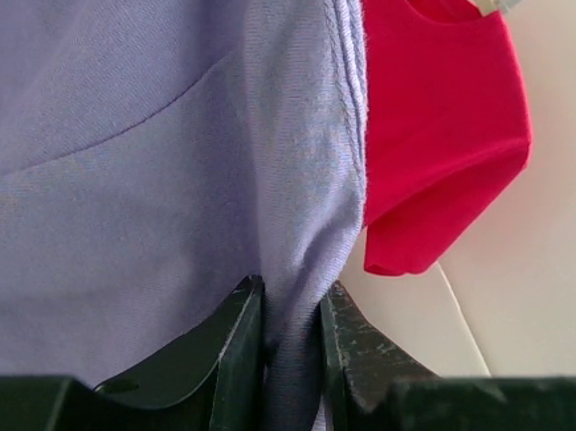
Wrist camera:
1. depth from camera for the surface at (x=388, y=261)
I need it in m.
0.620 metres
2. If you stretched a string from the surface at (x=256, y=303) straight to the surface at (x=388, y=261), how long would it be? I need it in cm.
51.7 centimetres
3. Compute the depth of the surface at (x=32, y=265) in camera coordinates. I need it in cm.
16.2 centimetres
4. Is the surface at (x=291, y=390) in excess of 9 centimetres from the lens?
yes
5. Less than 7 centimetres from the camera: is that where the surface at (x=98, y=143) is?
no
